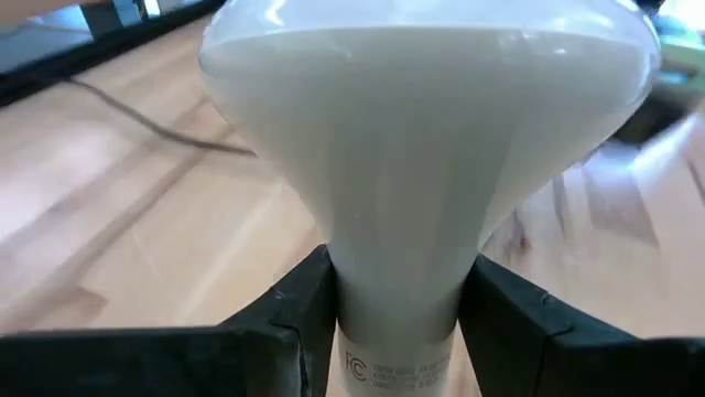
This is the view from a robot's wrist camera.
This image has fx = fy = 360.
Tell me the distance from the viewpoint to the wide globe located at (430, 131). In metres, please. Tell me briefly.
From the viewpoint of this photo, the wide globe located at (430, 131) is 0.054 metres away.
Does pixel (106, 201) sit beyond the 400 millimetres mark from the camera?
No
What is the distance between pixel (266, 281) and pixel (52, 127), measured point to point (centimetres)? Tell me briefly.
Straight-line distance, pixel (266, 281) to pixel (52, 127): 25.5 centimetres.
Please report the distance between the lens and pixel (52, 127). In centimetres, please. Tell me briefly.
The camera sees pixel (52, 127) at a depth of 30.6 centimetres.
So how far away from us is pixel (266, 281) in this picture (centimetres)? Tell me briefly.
The camera is separated from pixel (266, 281) by 21.4 centimetres.
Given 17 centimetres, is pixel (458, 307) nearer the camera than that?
Yes
